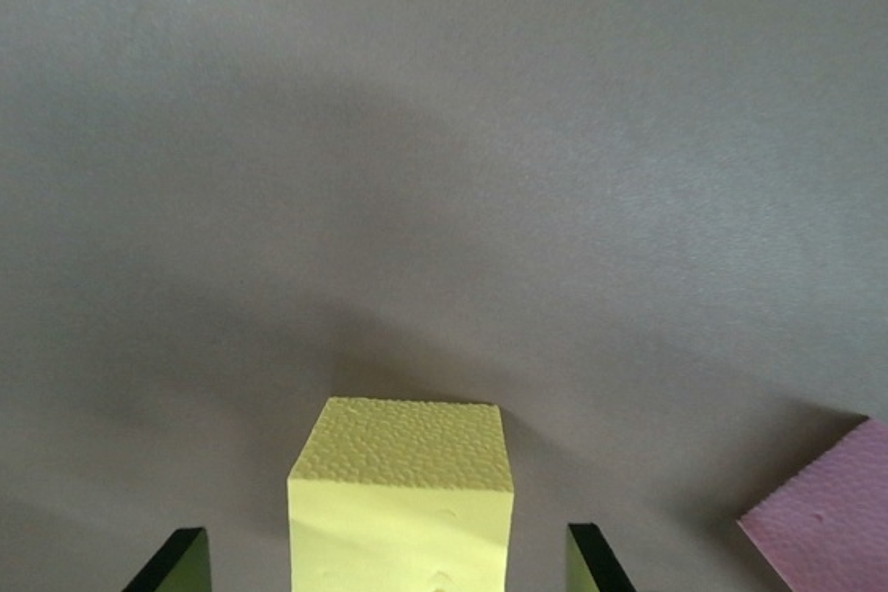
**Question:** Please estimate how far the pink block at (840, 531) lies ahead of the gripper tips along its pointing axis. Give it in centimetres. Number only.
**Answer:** 2.5

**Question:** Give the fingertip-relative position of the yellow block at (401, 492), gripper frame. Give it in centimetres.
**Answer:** right by 0.4 / up by 1.3 / back by 0.1

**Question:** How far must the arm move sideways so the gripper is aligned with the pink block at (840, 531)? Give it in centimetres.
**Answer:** right by 14.2

